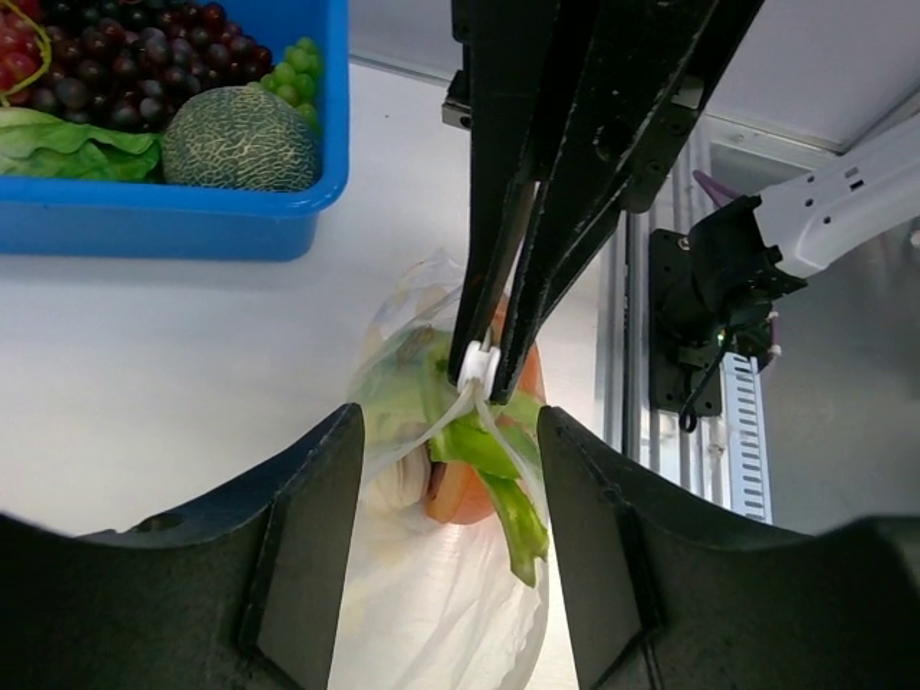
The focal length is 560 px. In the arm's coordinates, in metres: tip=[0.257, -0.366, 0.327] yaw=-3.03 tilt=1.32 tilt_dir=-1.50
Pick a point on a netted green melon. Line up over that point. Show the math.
Netted green melon: at (235, 137)
Going straight down, the gripper lands at: (438, 451)
Error right in the picture: about -0.131 m
Error up in the picture: about 0.257 m
Picture right, in the arm's axes = (cos(yaw), sin(yaw)) = (cos(-3.03), sin(-3.03)) = (-0.994, -0.111)
Picture up, in the arm's axes = (-sin(yaw), cos(yaw)) = (0.111, -0.994)
Move = error right * picture right + error up * picture up = -0.131 * (-0.994, -0.111) + 0.257 * (0.111, -0.994) = (0.159, -0.241) m
Goal = tip + move = (0.257, -0.366) + (0.159, -0.241) = (0.416, -0.607) m
Length of the move = sqrt(0.159^2 + (-0.241)^2) = 0.289 m
Lined up to begin with (within 0.02 m)? 0.289 >= 0.02, so no
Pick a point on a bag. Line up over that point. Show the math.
Bag: at (436, 617)
Going straight down, the gripper lands at: (438, 451)
Error right in the picture: about 0.044 m
Error up in the picture: about -0.047 m
Picture right, in the arm's axes = (cos(yaw), sin(yaw)) = (cos(-3.03), sin(-3.03)) = (-0.994, -0.111)
Picture up, in the arm's axes = (-sin(yaw), cos(yaw)) = (0.111, -0.994)
Move = error right * picture right + error up * picture up = 0.044 * (-0.994, -0.111) + (-0.047) * (0.111, -0.994) = (-0.049, 0.042) m
Goal = tip + move = (0.257, -0.366) + (-0.049, 0.042) = (0.208, -0.324) m
Length of the move = sqrt((-0.049)^2 + 0.042^2) = 0.065 m
Lined up to begin with (within 0.02 m)? 0.065 >= 0.02, so no
